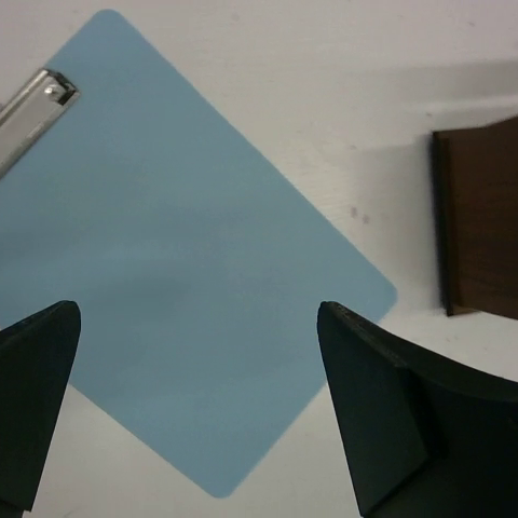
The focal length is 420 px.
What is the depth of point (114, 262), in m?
0.294
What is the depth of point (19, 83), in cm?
27.5
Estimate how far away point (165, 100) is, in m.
0.290
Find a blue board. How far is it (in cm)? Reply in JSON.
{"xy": [144, 215], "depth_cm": 29.5}
